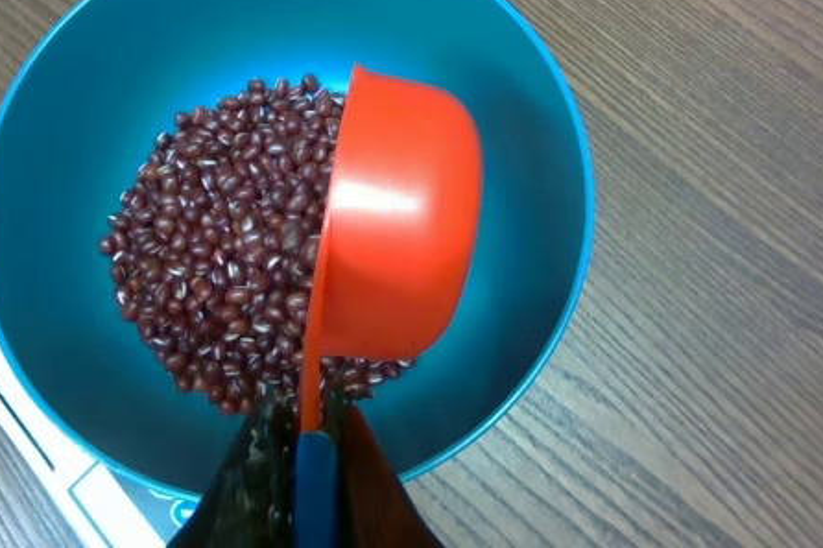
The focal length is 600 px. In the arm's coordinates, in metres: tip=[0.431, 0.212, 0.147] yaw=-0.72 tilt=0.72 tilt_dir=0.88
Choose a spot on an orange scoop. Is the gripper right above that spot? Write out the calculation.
Orange scoop: at (405, 189)
Spot straight below the gripper: (333, 410)
Gap right in the image: about 0.015 m
Gap up in the image: about 0.044 m
Image right, in the arm's axes = (cos(yaw), sin(yaw)) = (cos(-0.72), sin(-0.72)) = (0.752, -0.659)
Image up, in the arm's axes = (-sin(yaw), cos(yaw)) = (0.659, 0.752)
Move = gap right * image right + gap up * image up = 0.015 * (0.752, -0.659) + 0.044 * (0.659, 0.752) = (0.040, 0.023) m
Goal = tip + move = (0.431, 0.212) + (0.040, 0.023) = (0.471, 0.235) m
Length of the move = sqrt(0.040^2 + 0.023^2) = 0.046 m
Lined up (within 0.02 m)? 0.046 >= 0.02, so no
